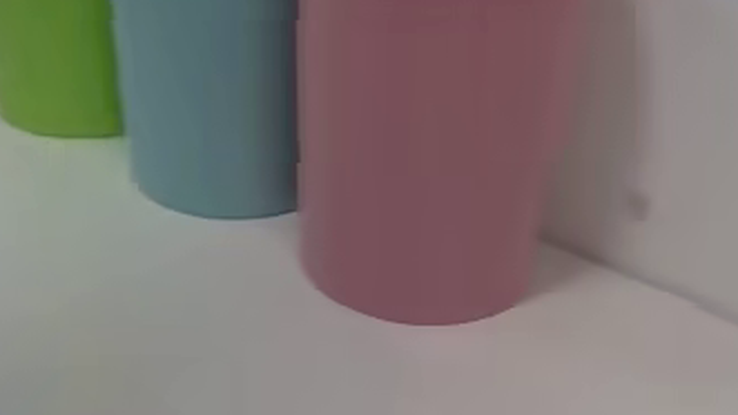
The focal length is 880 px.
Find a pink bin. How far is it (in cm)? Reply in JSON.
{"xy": [440, 50], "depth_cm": 41.3}
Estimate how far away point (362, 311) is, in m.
0.51
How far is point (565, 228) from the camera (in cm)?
59.6
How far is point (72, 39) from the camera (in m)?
0.60
